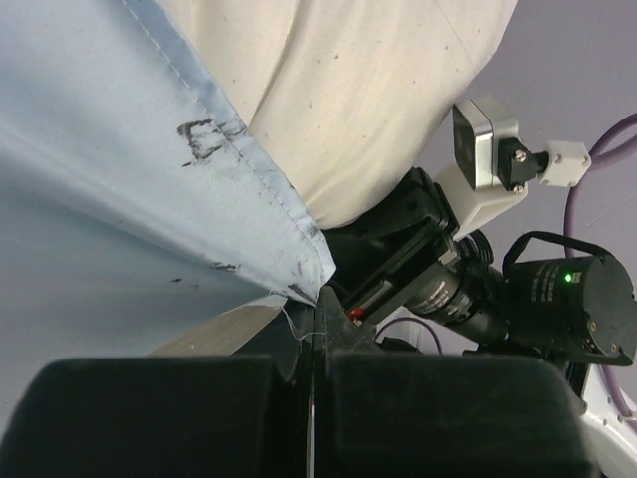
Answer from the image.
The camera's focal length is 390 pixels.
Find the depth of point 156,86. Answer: About 10.1 centimetres.
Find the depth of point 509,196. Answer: About 21.6 centimetres.
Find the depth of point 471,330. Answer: About 27.0 centimetres.
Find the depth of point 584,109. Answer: About 58.7 centimetres.
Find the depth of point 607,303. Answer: About 21.6 centimetres.
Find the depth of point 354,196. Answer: About 22.1 centimetres.
